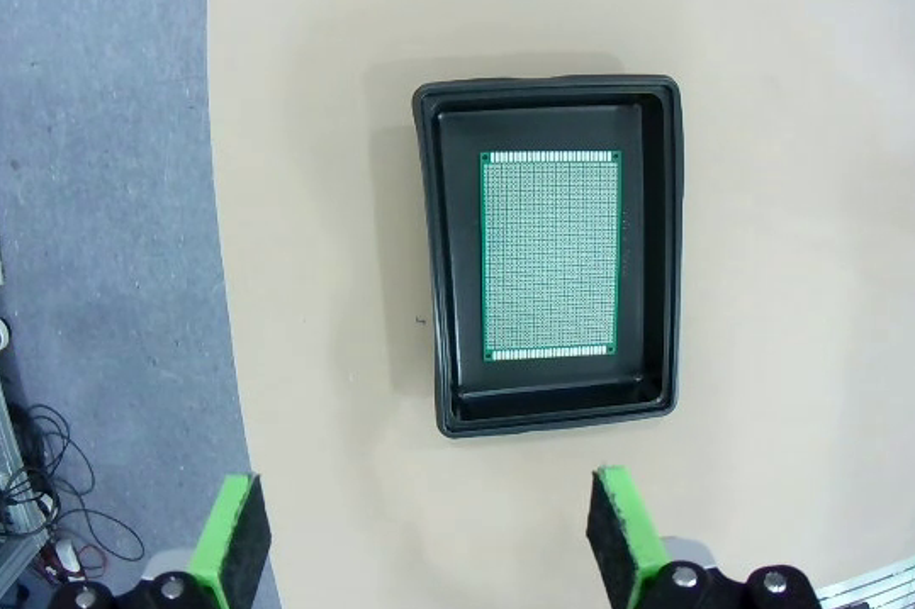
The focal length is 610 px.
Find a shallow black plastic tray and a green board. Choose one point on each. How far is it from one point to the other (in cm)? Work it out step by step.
Shallow black plastic tray: at (628, 114), depth ≈ 31.5 cm
Green board: at (550, 202), depth ≈ 33.0 cm
Gap in the image plane ≈ 6.5 cm
Depth gap = 33.0 − 31.5 = 1.5 cm
Straight-line distance = √(gap in the image plane² + depth gap²) = √(6.5² + 1.5²) = 6.7 cm
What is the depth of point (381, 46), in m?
0.309
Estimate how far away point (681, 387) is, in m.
0.363
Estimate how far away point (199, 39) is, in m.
1.110
